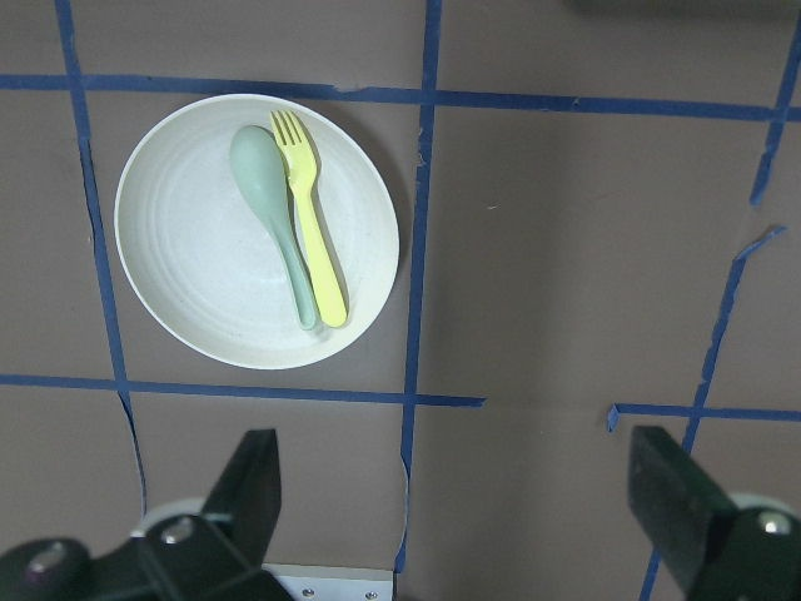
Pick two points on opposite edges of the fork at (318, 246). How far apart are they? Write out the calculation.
Actual size ≈ 15.7 cm
Edge pixels: (285, 111), (339, 326)
Size in pixels = √((339 - 285)² + (326 - 111)²) = 222 px
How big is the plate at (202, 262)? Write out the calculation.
Actual size ≈ 19.9 cm
Edge pixels: (153, 128), (360, 335)
Size in pixels = √((360 - 153)² + (335 - 128)²) = 293 px
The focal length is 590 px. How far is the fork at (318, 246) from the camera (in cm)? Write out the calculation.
Distance = focal length · actual size / size in pixels = 590 · 15.7 / 222 = 41.7 cm
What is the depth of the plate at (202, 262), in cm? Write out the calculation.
Distance = focal length · actual size / size in pixels = 590 · 19.9 / 293 = 40.1 cm
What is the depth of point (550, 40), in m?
0.382
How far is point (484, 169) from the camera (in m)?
0.415
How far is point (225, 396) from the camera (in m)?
0.489
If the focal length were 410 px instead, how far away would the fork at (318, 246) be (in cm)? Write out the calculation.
Distance = focal length · actual size / size in pixels = 410 · 15.7 / 222 = 29.0 cm
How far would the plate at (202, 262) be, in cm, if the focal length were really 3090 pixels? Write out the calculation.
Distance = focal length · actual size / size in pixels = 3090 · 19.9 / 293 = 209.9 cm
